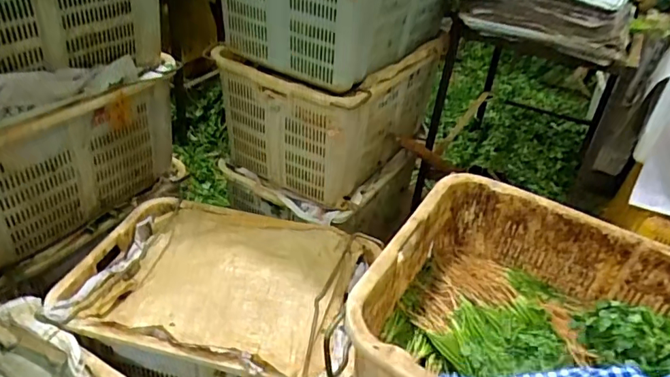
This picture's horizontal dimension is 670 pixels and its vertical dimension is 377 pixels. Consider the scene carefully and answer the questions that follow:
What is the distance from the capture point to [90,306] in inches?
41.96

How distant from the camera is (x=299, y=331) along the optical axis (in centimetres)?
105.0

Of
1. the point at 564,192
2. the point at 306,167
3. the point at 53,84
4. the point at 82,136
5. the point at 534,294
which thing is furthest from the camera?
the point at 564,192

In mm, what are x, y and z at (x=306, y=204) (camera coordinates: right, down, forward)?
(-80, 46, 1420)

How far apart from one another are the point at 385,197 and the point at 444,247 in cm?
65.3

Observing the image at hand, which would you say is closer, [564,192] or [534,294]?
[534,294]

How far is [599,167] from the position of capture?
238.2cm

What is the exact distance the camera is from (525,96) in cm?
273.6

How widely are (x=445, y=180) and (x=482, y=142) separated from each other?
161.6cm

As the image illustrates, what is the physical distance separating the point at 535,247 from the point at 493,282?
13.3cm

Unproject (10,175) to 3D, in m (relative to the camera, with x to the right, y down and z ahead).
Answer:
(-0.680, -0.026, 1.047)

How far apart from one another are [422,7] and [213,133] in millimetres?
1165

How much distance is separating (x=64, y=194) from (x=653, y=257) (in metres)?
1.239

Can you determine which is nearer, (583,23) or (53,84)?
(53,84)

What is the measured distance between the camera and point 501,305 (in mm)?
876

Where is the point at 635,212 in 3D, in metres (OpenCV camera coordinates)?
(0.876, 0.070, 1.456)

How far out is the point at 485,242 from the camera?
3.281 ft

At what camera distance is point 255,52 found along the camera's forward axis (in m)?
1.269

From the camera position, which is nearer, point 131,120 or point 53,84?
point 53,84

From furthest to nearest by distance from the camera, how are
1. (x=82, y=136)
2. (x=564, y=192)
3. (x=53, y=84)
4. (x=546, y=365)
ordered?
(x=564, y=192)
(x=82, y=136)
(x=53, y=84)
(x=546, y=365)

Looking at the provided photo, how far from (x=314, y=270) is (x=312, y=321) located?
0.231 m

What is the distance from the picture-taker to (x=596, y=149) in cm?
222.6

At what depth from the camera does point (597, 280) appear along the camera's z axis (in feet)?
3.045
